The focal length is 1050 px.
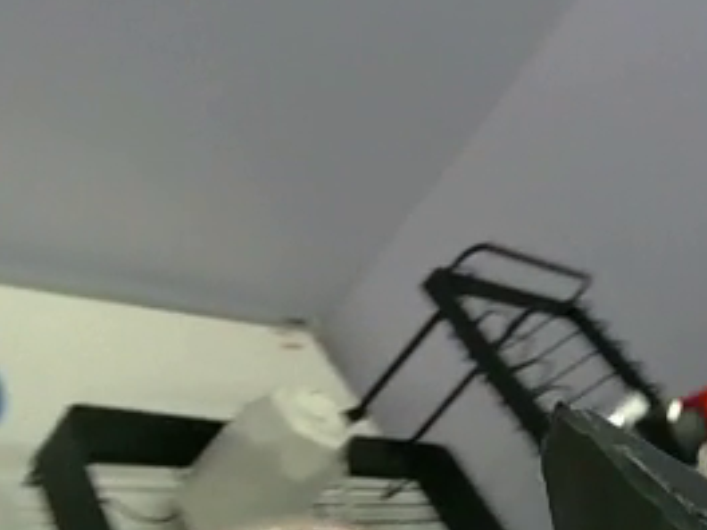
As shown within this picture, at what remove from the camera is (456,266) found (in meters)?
0.731

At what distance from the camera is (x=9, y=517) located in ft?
2.110

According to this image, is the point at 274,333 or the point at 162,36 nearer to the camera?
the point at 162,36

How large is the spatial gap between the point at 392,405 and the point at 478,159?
0.873 ft

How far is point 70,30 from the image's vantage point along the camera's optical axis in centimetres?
75.8

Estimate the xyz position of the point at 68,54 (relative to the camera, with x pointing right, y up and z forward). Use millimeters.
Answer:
(-212, 155, 770)

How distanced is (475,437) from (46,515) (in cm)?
47.5

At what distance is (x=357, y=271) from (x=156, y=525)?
19.43 inches

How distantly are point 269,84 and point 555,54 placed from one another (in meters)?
0.306

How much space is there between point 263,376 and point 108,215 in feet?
0.689

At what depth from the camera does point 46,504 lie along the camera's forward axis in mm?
642

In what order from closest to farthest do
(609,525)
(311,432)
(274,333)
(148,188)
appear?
(609,525)
(311,432)
(148,188)
(274,333)

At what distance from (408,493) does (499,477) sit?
0.354 ft

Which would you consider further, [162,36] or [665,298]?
[665,298]

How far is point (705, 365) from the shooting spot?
0.887 metres

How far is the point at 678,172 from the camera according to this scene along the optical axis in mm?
932

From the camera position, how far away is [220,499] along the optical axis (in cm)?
69.0

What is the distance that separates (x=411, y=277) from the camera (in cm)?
110.8

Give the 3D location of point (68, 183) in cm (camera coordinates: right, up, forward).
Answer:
(-23.5, 6.7, 85.1)

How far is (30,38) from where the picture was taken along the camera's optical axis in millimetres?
745

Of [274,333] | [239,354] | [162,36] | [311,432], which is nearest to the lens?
[311,432]

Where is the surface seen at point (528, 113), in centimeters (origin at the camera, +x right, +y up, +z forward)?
(17.0, 14.7, 104.6)
